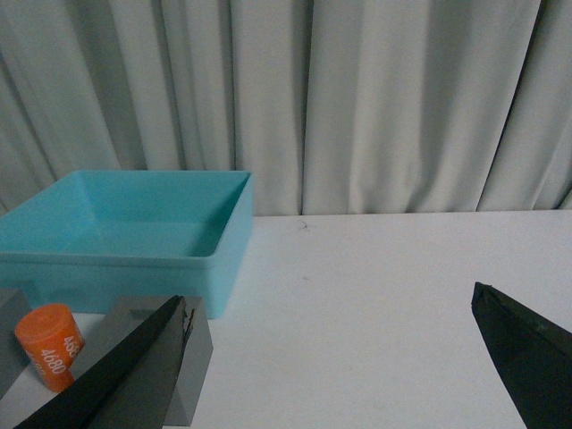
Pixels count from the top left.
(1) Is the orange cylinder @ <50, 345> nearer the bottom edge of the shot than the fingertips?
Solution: yes
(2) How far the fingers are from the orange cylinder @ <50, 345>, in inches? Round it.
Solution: 13 in
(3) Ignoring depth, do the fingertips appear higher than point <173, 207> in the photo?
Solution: no
